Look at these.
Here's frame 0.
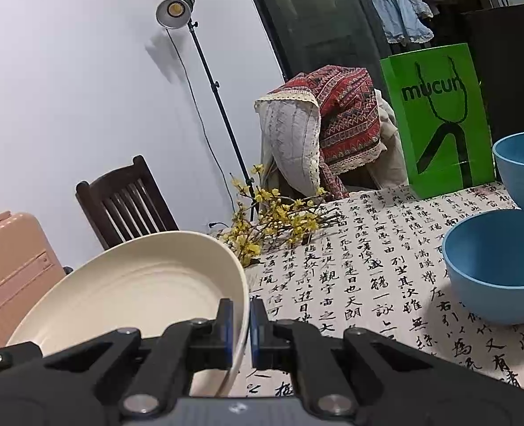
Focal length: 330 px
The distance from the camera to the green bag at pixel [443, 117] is 52.7 centimetres.
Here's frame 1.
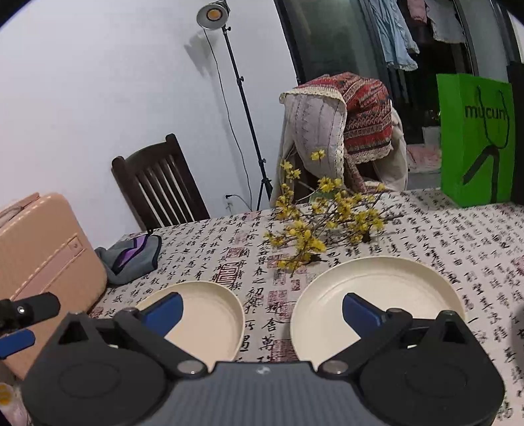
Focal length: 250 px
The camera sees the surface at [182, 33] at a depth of 127.3 centimetres.
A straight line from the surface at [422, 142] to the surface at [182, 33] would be 335.9 centimetres long.
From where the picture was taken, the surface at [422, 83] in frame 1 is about 241.1 centimetres away.
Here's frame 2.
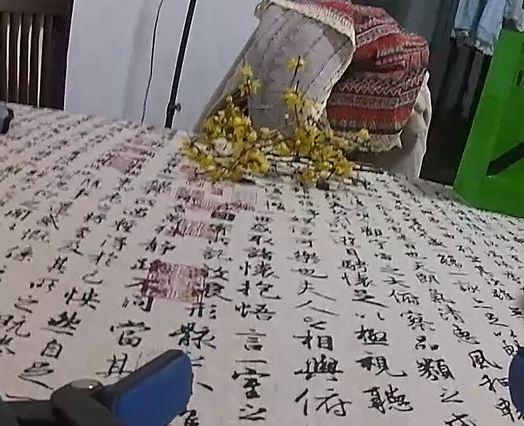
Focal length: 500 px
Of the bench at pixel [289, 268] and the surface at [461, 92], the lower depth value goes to the bench at pixel [289, 268].
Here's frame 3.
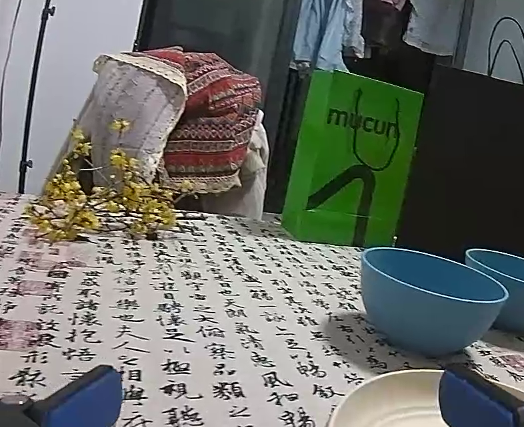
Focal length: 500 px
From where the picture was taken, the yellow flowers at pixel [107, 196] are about 66.0 centimetres away.
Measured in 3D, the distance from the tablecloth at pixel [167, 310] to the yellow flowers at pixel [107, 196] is 27.0 centimetres.
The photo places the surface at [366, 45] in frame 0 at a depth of 183.6 centimetres.
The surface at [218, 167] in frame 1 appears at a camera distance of 157.8 centimetres.
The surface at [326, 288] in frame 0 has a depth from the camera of 43.4 centimetres.
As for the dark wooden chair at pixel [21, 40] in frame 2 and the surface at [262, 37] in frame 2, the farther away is the surface at [262, 37] in frame 2.
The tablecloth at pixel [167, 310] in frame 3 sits 44.8 centimetres from the camera.
